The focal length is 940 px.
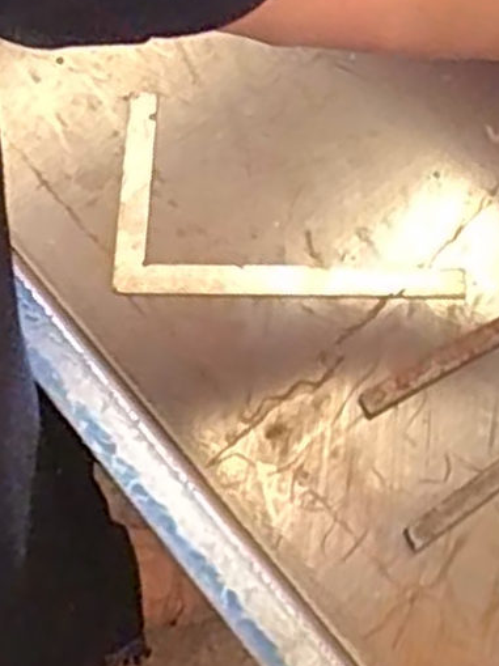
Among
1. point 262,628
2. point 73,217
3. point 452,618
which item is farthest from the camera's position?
point 73,217

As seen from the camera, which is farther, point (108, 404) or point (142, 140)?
point (142, 140)

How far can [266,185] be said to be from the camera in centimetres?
63.9

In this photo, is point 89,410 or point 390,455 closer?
point 89,410

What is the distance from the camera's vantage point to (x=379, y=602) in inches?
22.58

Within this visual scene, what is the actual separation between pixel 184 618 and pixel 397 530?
83.8 centimetres

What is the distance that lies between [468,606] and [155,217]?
30.7 cm

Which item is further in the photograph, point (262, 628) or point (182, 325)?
point (182, 325)

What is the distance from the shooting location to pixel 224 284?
24.37 inches

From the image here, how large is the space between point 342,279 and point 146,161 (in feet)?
0.522

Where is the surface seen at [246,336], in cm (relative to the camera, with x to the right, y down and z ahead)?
(-0.1, 0.1, 61.2)

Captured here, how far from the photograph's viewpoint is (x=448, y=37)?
1.078ft

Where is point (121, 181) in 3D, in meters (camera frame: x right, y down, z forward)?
(-0.087, -0.103, 0.640)

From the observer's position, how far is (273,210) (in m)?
0.632

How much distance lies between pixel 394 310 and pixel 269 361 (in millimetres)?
87

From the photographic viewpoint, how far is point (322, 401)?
0.599 m

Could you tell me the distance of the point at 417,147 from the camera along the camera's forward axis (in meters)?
0.642

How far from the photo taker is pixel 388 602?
1.879 ft

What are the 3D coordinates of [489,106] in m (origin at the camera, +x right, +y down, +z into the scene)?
(0.170, -0.159, 0.643)

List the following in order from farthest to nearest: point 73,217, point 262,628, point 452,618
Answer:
point 73,217 → point 452,618 → point 262,628

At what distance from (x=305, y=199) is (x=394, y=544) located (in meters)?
0.224

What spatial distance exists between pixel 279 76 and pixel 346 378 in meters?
0.223

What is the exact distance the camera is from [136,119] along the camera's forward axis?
0.648 metres
